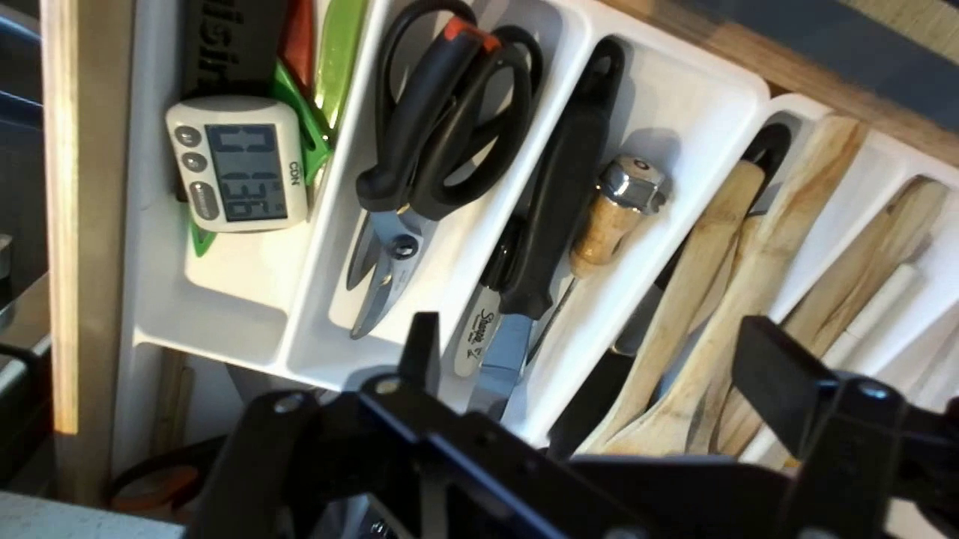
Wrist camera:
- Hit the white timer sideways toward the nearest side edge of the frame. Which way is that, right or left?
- Left
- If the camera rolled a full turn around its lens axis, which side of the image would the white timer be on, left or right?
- Left
